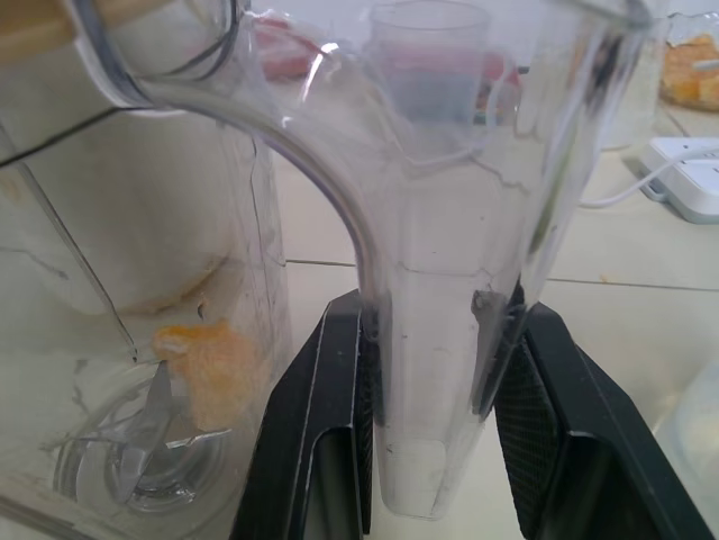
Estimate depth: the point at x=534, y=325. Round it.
7 cm
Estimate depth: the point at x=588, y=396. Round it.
6 cm
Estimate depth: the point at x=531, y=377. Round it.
6 cm
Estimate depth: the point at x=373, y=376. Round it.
8 cm
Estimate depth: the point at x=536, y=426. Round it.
6 cm
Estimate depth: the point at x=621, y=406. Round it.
6 cm
